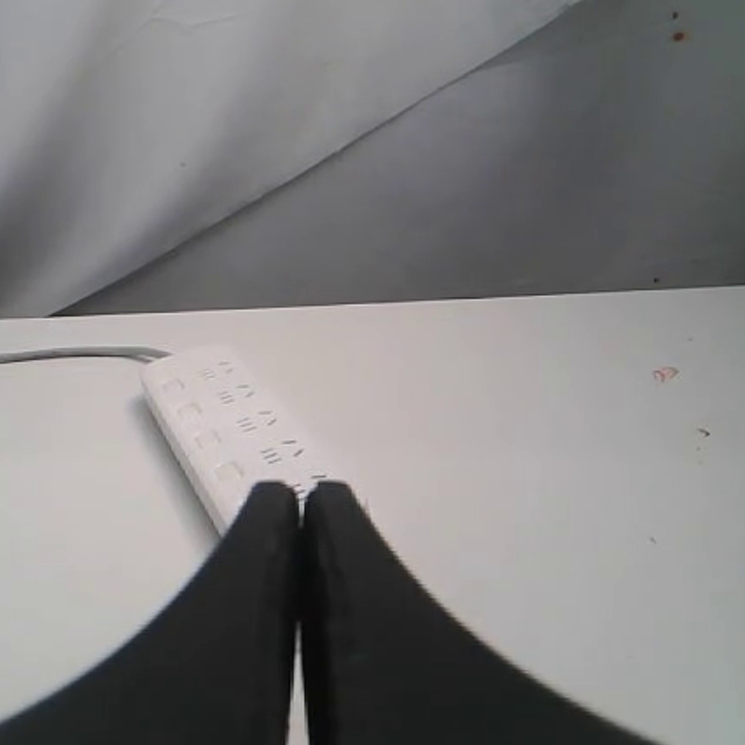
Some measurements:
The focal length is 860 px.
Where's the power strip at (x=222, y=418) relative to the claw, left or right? Pretty sure it's left.
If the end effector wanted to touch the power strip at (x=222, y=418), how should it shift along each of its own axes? Shift 39 millimeters left, 153 millimeters down and 383 millimeters forward.
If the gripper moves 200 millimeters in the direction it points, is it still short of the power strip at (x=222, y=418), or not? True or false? True
